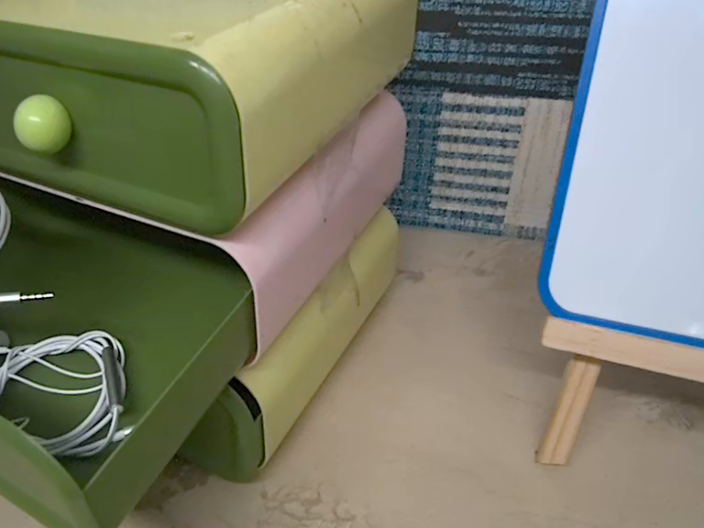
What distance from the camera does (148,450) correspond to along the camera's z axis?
9.37 inches

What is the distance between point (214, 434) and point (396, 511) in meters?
0.11

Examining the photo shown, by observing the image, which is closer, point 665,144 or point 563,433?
point 665,144

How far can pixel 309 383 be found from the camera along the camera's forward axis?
368 mm

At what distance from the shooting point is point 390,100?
0.40m

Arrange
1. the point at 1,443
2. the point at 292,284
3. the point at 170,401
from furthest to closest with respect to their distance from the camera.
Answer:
the point at 292,284 > the point at 170,401 > the point at 1,443

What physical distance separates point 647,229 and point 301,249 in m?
0.17

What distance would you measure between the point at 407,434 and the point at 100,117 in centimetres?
24.9

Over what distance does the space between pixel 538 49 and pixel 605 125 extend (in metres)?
0.23

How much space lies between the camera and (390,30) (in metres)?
0.35

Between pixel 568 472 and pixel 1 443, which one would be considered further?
pixel 568 472

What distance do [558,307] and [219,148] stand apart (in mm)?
204

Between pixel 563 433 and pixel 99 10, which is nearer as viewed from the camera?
pixel 99 10

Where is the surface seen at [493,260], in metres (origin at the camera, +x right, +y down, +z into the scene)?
(0.116, -0.001, 0.546)

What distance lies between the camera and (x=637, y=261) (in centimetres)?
33.4

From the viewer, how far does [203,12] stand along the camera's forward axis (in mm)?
265

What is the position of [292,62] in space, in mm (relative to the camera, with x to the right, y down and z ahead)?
(-27, -79, 263)

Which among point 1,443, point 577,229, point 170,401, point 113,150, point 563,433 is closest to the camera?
point 1,443

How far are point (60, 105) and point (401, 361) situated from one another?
27.3cm

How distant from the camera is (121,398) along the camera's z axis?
282 mm

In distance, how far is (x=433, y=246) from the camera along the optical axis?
1.828 feet

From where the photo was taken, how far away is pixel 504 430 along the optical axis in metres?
0.40

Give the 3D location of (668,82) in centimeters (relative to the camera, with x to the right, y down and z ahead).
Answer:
(14.7, -8.0, 32.0)
